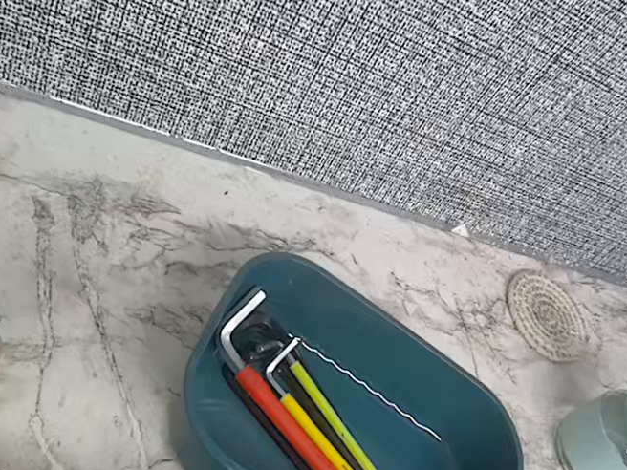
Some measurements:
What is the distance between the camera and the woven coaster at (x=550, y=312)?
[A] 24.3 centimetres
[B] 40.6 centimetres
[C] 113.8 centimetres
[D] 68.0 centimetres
D
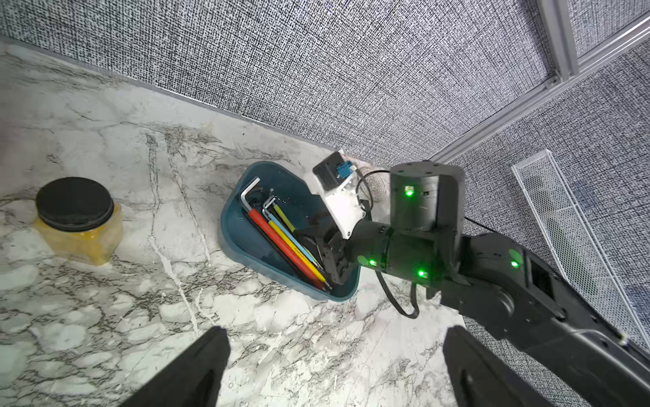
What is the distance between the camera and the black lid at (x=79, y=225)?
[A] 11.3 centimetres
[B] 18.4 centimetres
B
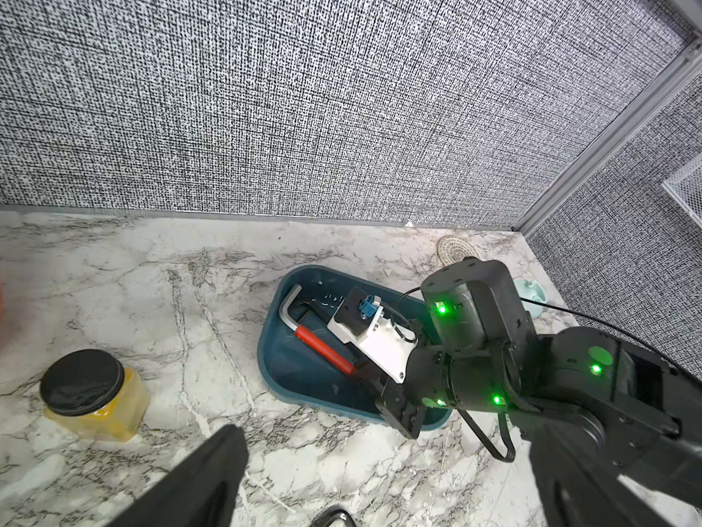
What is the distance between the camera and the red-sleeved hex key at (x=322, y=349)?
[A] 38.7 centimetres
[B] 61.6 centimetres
A
